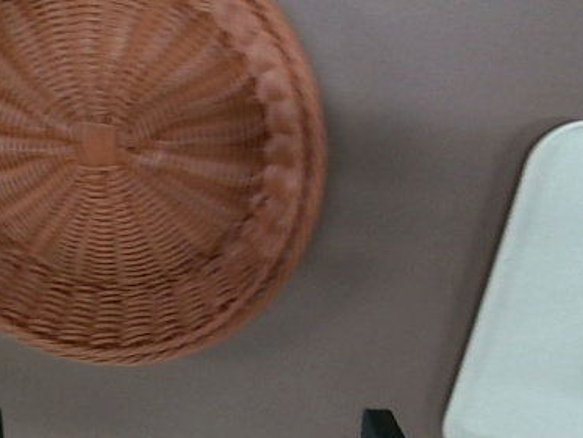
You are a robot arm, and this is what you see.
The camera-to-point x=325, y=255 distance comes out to 43.6 centimeters.
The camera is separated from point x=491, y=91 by 39.4 centimeters.
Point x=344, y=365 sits 46.5 centimeters from the camera.
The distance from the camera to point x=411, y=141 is 40.7 centimeters.
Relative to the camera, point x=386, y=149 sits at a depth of 40.9 centimeters.
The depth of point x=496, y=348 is 45.2 centimeters.
